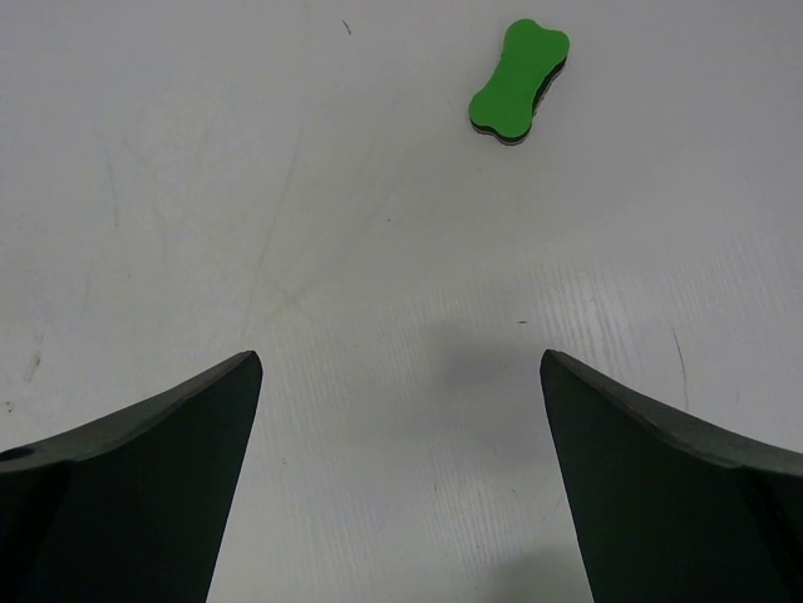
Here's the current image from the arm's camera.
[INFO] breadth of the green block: 1.3 inches.
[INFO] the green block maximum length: 2.8 inches.
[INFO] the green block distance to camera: 11.9 inches.
